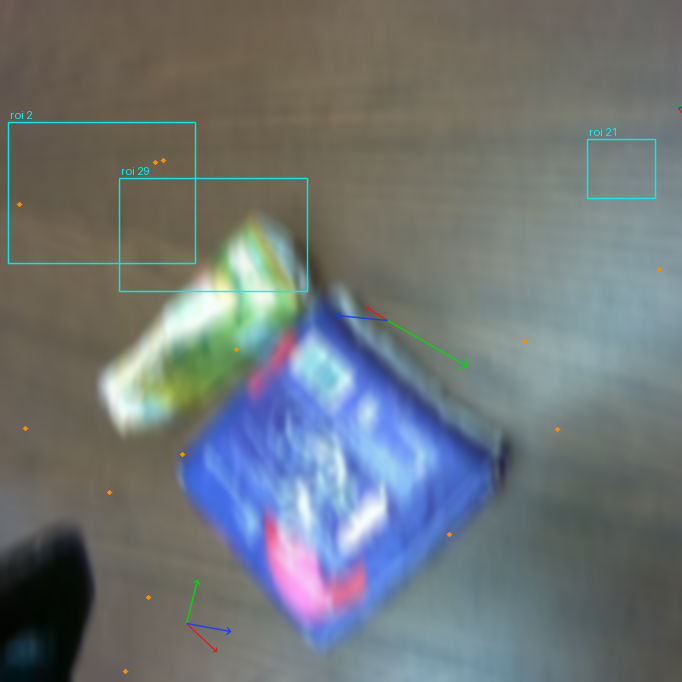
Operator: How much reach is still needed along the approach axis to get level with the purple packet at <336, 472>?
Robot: ~16.3cm
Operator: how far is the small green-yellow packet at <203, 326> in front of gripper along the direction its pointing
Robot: ~21.9cm
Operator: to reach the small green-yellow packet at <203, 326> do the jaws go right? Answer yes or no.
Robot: no
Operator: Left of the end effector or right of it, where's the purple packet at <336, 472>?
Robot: left
